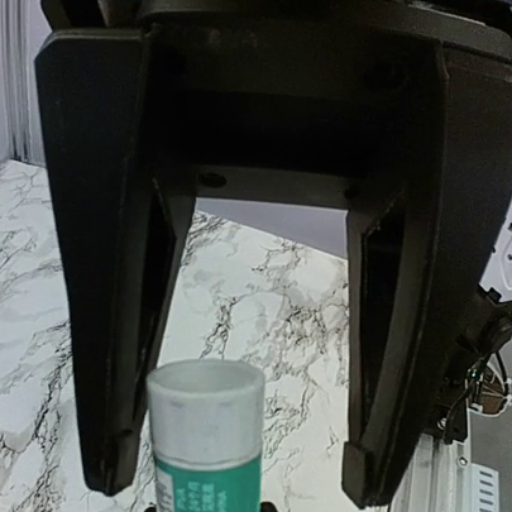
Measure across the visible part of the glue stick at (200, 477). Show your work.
True span ≈ 1.8 cm
Opposite edges: (154, 477), (261, 477)
Span in the image = 261 − 154 = 107 px
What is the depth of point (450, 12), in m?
0.064
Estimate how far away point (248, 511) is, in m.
0.066
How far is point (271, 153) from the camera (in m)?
0.098
